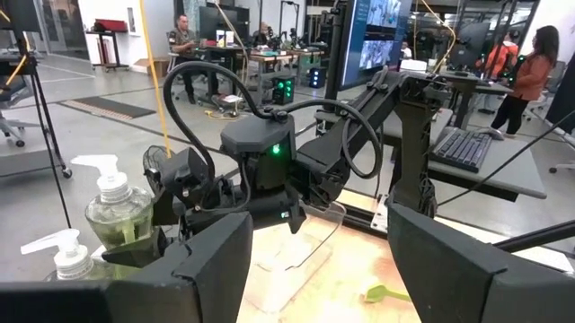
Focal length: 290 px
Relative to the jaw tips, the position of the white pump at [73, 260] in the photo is lower.
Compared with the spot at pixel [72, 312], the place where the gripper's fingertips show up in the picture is higher.
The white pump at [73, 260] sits 27 cm from the gripper's fingertips.
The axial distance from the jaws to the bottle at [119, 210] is 19 cm.
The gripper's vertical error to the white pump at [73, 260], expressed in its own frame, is 12 cm down.
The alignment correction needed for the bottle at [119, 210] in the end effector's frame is 20 cm left and 11 cm down.
